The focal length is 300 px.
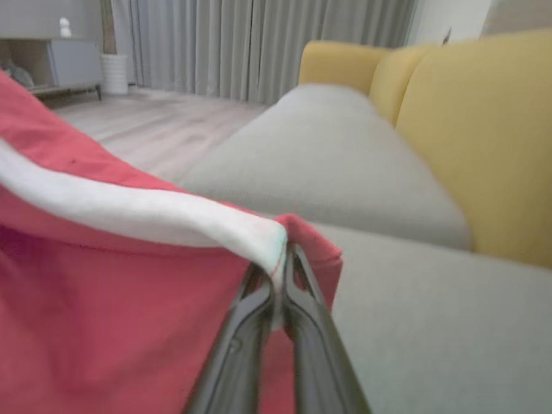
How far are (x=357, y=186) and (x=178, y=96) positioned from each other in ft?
11.130

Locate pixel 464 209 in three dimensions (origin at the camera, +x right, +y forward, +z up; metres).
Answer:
(0.391, 0.621, -0.005)

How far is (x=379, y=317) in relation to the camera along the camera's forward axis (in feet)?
0.756

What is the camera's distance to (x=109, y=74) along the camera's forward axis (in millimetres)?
2991

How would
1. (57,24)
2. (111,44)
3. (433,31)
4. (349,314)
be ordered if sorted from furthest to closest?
(111,44) → (57,24) → (433,31) → (349,314)

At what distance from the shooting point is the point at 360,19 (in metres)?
3.212

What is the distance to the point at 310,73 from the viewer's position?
2674mm

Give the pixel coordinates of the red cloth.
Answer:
[36, 280]

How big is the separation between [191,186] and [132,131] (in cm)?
174.2

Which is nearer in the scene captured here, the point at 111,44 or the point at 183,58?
the point at 111,44

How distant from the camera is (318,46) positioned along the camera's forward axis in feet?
8.624

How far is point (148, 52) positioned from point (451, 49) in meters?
3.589

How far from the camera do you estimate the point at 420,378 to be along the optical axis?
0.185 meters

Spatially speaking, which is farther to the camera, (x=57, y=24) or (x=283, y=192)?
(x=57, y=24)

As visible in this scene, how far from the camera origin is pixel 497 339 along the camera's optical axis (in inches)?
8.86

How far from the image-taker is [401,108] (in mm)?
1430

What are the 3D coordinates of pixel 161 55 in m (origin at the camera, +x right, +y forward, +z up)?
(-1.348, 3.648, 1.774)

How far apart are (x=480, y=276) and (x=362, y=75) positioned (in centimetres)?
256.4
